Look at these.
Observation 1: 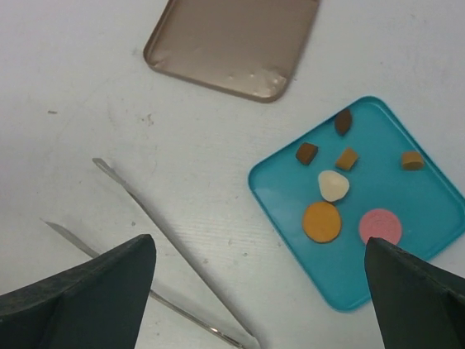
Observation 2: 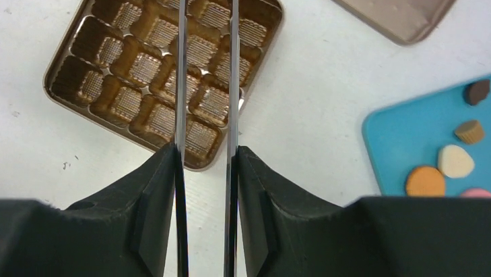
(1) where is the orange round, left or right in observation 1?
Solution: Right
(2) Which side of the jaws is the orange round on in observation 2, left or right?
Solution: Right
